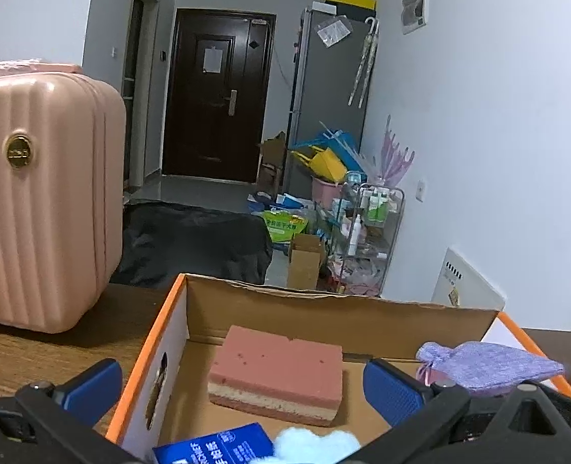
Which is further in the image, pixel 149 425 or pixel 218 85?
pixel 218 85

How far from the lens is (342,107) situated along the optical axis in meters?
2.77

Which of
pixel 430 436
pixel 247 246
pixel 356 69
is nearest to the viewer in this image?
pixel 430 436

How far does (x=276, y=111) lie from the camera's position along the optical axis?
4465 mm

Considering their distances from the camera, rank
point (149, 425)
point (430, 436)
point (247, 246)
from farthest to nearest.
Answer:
point (247, 246) > point (149, 425) > point (430, 436)

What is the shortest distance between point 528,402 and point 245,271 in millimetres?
1034

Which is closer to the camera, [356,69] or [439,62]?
[439,62]

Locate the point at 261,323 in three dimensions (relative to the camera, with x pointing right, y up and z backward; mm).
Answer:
(-21, -84, -341)

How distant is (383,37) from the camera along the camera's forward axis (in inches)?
94.83

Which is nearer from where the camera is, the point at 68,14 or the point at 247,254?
the point at 247,254

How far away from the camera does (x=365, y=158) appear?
2.67m

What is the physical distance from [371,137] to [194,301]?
2454 mm

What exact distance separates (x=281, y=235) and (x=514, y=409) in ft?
7.79

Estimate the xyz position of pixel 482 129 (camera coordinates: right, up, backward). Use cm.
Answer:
(72.0, 38.1, -121.3)

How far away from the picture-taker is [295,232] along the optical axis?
2.49 meters

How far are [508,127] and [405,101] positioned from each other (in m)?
1.03

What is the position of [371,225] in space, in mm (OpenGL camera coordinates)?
(425, 38, -1843)

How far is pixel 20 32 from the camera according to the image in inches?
75.57

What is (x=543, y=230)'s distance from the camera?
2.828ft

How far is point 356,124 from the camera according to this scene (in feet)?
9.24

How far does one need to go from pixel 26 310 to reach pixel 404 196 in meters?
1.85

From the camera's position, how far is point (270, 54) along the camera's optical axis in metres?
4.22

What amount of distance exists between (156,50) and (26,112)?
4086 millimetres
